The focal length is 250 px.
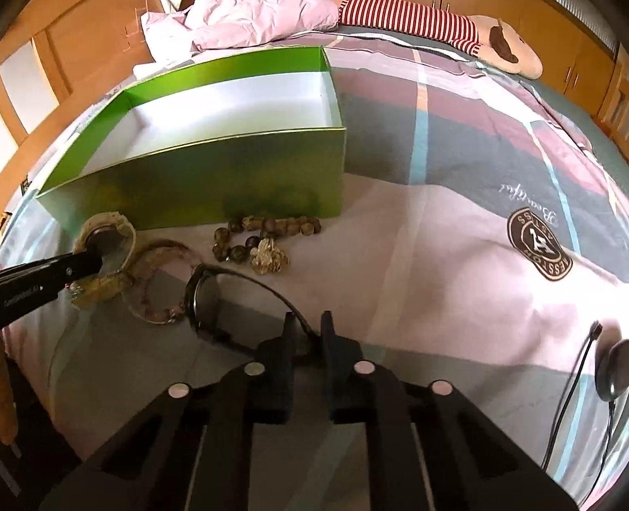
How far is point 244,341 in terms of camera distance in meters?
0.136

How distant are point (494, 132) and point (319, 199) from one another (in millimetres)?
286

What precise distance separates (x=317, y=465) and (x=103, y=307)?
18.6 centimetres

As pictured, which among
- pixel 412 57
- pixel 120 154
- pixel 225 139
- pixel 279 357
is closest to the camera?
pixel 279 357

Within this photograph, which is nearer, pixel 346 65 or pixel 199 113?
pixel 199 113

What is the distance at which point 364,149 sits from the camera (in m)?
0.217

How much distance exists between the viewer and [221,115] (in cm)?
26.3

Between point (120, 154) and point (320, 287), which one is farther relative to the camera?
point (120, 154)

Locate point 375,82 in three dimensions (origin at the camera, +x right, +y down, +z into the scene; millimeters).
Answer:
(93, -259, 306)

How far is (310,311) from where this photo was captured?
14.4 cm

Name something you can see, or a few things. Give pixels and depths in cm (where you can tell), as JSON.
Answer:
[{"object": "black watch", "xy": [199, 292], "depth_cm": 13.8}, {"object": "pink quilt", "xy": [247, 17]}, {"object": "striped plush toy", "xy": [416, 20]}]

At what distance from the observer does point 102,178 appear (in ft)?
0.396

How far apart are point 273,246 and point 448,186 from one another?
0.157 metres

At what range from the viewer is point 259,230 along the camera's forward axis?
0.172 meters

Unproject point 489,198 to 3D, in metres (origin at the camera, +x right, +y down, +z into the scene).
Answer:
(0.159, -0.052, 0.186)

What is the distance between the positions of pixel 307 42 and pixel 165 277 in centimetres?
61.8

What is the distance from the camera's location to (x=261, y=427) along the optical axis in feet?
0.364

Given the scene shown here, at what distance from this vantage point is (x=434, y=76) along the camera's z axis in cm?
34.3
